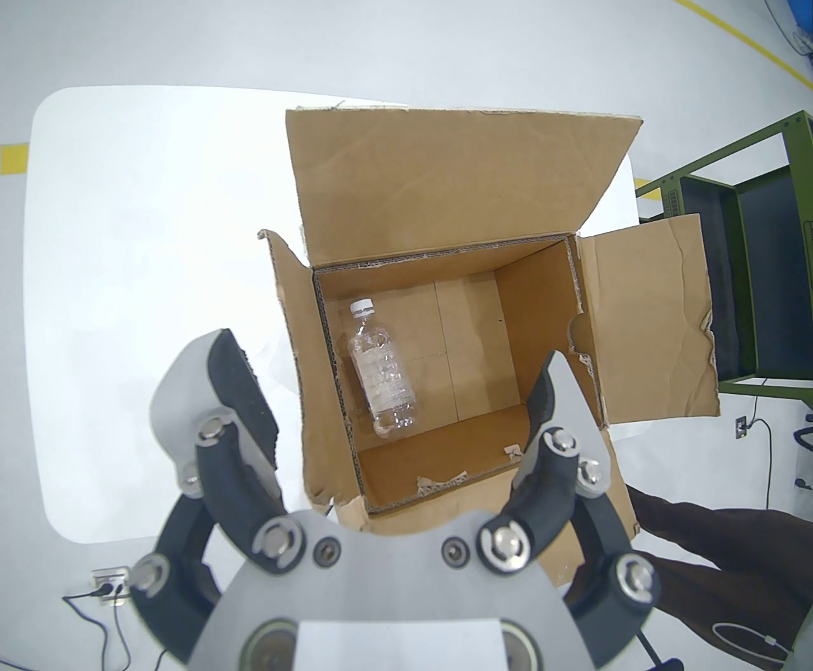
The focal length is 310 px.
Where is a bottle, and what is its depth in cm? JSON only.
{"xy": [379, 366], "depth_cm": 40.1}
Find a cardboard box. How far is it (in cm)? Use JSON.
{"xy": [450, 217], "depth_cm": 27.5}
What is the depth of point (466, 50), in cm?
122.7
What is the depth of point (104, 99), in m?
0.360
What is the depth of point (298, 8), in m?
1.041
